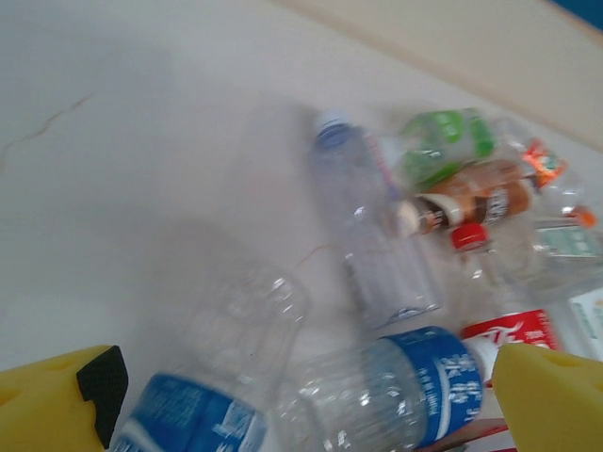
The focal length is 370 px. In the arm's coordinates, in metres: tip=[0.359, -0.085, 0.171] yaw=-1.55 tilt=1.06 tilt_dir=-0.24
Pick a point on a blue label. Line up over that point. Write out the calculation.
Blue label: at (179, 414)
Where the gripper would land: (225, 401)
Offset right in the image: about -0.018 m
Offset up in the image: about -0.006 m
Image right, in the arm's axes = (cos(yaw), sin(yaw)) = (cos(-1.55), sin(-1.55)) = (0.021, -1.000)
Image up, in the arm's axes = (-sin(yaw), cos(yaw)) = (1.000, 0.021)
Move = offset right * image right + offset up * image up = -0.018 * (0.021, -1.000) + (-0.006) * (1.000, 0.021) = (-0.006, 0.018) m
Goal = tip + move = (0.359, -0.085) + (-0.006, 0.018) = (0.353, -0.067) m
Distance to move = sqrt((-0.006)^2 + 0.018^2) = 0.019 m
Already lined up (within 0.02 m)? 0.019 < 0.02, so yes
